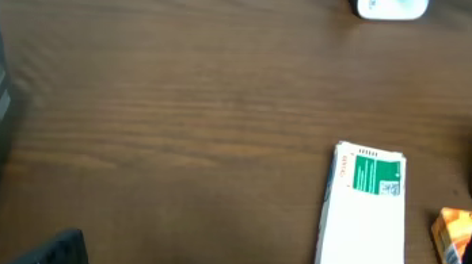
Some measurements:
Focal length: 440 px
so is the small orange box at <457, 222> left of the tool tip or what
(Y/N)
N

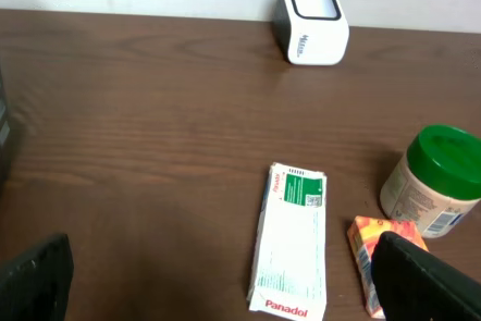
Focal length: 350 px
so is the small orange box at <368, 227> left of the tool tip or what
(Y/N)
N

